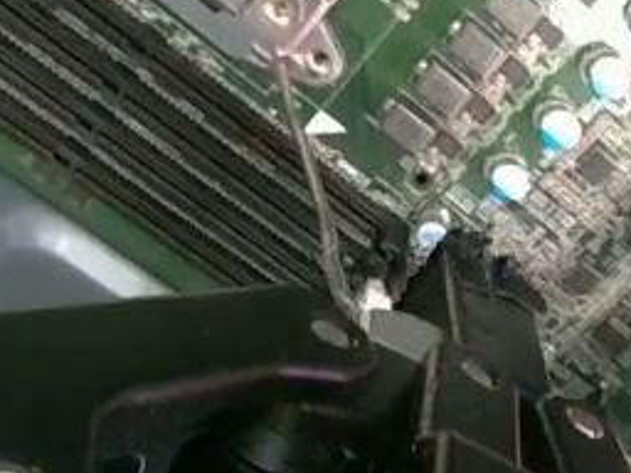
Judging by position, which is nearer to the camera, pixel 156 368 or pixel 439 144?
pixel 156 368

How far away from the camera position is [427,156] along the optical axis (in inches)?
8.22

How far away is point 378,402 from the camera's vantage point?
0.11m

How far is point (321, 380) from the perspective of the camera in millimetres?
104

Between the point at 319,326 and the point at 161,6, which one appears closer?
the point at 319,326

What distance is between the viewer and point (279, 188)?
0.21m

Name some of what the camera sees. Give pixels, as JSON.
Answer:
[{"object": "thin wire locking lever", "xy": [314, 173]}]

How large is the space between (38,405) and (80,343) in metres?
0.01

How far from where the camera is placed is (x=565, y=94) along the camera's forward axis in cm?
20.0

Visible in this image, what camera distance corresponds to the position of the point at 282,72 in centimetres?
20.3

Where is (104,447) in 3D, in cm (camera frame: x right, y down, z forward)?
(-1.8, 1.8, 8.4)

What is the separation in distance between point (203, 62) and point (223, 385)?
0.397 ft

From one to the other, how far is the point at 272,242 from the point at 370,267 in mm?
23

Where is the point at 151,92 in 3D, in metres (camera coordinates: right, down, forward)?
(-0.033, -0.029, 0.209)

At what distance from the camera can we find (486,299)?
14.4 cm

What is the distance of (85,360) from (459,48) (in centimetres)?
12.4

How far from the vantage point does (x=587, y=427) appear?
11.9 centimetres

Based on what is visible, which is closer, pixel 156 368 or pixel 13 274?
pixel 156 368
